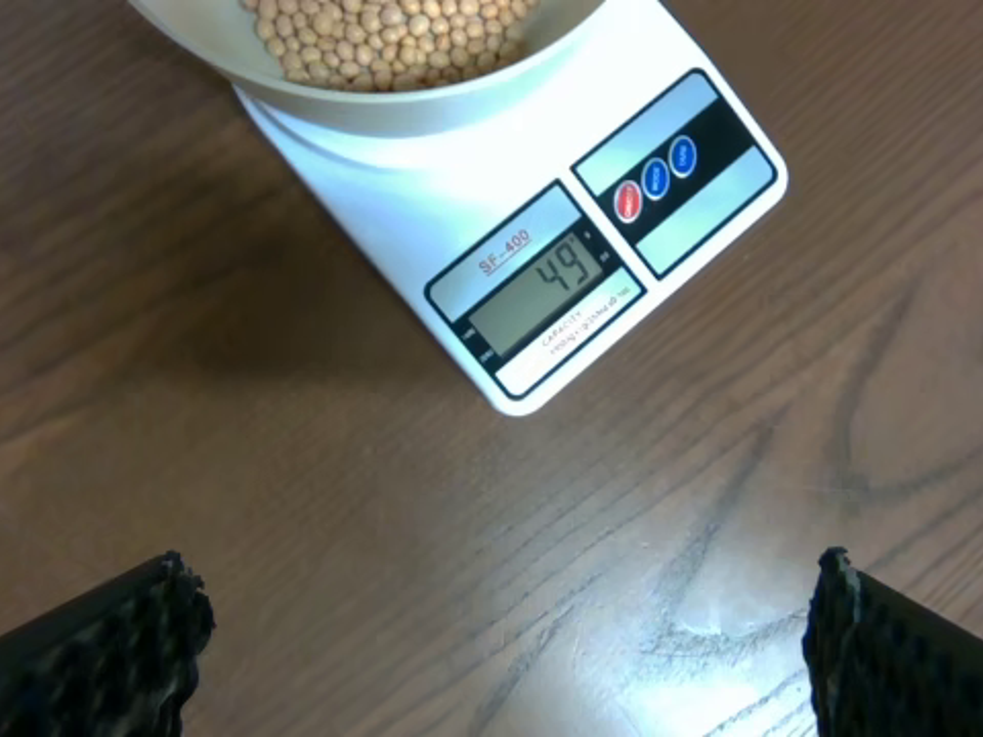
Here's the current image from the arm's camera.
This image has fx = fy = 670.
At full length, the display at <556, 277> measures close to 5.2 centimetres.
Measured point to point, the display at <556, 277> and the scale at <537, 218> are 2.3 centimetres apart.
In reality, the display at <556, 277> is 2.0 centimetres wide.
